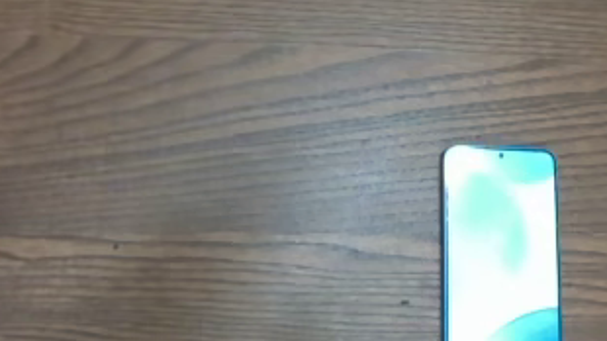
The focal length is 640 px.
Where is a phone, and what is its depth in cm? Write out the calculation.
Position in the image: (500, 193)
Endpoints: (443, 273), (559, 273)
Span in pixels = 559 - 443 = 116 px
True span: about 7.5 cm
Depth = focal length * true span / span in pixels = 640 * 7.5 / 116 = 41.4 cm
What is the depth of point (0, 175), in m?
0.373
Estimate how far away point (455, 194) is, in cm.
40.5
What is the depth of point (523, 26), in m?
0.436
